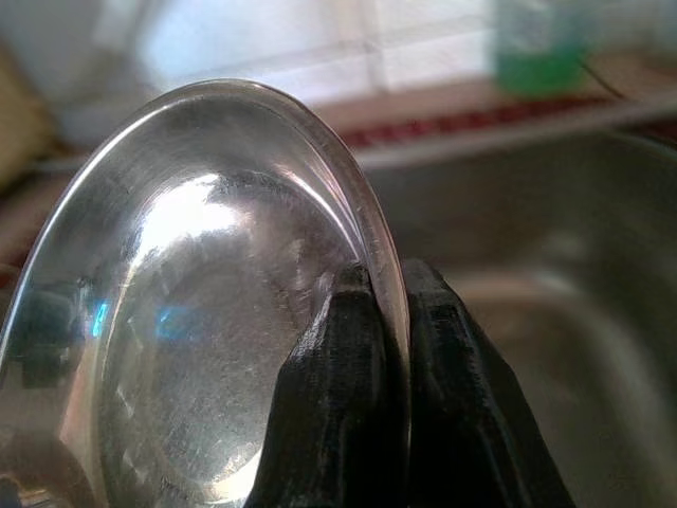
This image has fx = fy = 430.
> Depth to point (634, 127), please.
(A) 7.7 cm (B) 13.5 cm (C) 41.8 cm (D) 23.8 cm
(D)
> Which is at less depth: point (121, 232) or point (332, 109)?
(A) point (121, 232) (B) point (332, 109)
(A)
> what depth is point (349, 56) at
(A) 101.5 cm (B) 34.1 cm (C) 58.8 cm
(B)
